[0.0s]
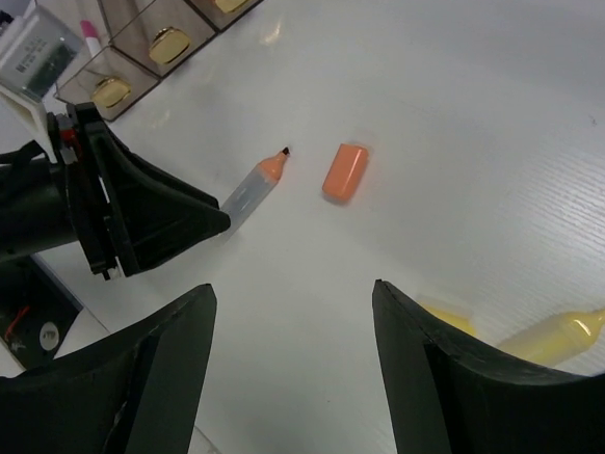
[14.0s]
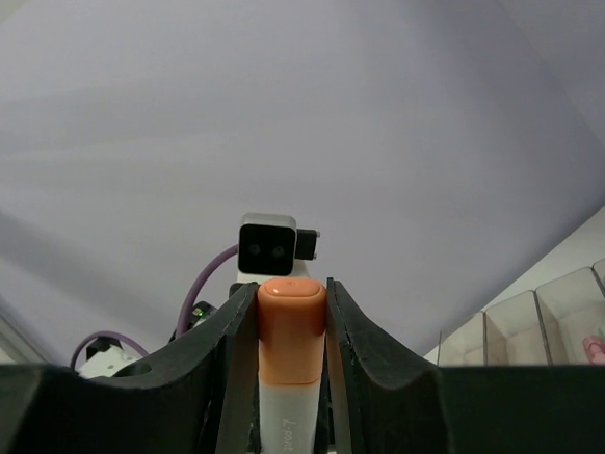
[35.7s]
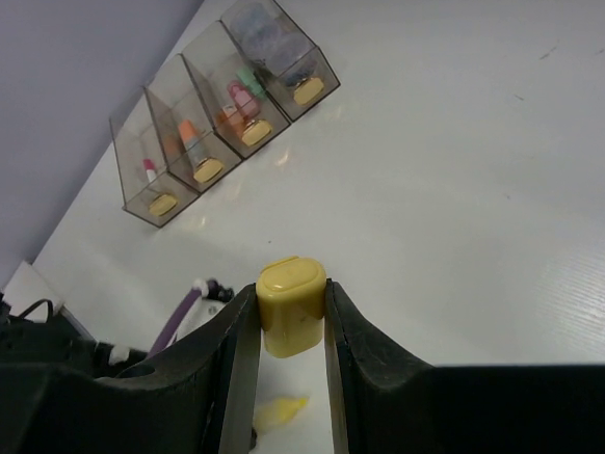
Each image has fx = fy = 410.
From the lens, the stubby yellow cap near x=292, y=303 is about 13.2 cm away.
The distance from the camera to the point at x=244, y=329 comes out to 10.3 cm.
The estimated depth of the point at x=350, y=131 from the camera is 47.5 cm.
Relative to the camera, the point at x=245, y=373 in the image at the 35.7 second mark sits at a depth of 10.2 cm.
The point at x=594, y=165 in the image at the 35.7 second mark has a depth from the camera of 33.1 cm.
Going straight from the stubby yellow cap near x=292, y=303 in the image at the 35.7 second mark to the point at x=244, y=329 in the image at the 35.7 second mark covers 3.1 cm.
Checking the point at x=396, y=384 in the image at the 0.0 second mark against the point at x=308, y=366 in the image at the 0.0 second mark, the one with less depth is the point at x=396, y=384 in the image at the 0.0 second mark.
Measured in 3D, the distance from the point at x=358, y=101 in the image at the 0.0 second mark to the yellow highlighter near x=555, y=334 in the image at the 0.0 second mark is 21.4 cm.
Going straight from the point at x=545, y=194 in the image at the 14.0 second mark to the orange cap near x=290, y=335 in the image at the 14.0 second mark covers 77.4 cm.
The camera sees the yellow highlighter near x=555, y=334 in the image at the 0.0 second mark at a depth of 23.5 cm.
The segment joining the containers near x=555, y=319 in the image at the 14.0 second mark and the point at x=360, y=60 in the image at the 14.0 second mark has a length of 51.0 cm.
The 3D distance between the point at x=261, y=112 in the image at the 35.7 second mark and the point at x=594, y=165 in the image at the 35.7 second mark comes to 34.5 cm.
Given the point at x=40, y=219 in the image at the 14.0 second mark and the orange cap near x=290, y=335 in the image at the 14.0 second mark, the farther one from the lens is the point at x=40, y=219 in the image at the 14.0 second mark.
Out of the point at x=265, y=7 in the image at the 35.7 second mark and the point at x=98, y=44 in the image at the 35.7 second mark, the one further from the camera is the point at x=98, y=44 in the image at the 35.7 second mark.
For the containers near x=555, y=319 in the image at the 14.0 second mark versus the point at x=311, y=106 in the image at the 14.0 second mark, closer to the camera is the containers near x=555, y=319 in the image at the 14.0 second mark.
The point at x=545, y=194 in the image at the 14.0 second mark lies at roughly 75.2 cm from the camera.
